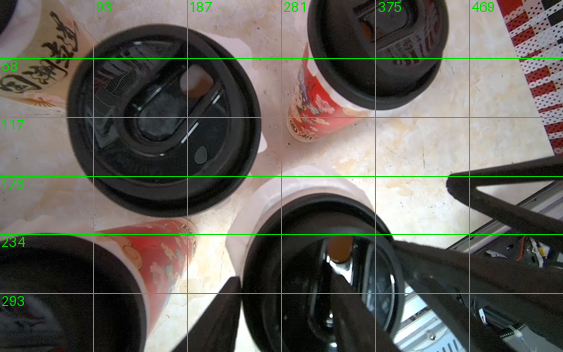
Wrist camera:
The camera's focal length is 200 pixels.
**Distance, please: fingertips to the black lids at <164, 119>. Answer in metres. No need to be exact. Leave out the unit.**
0.09

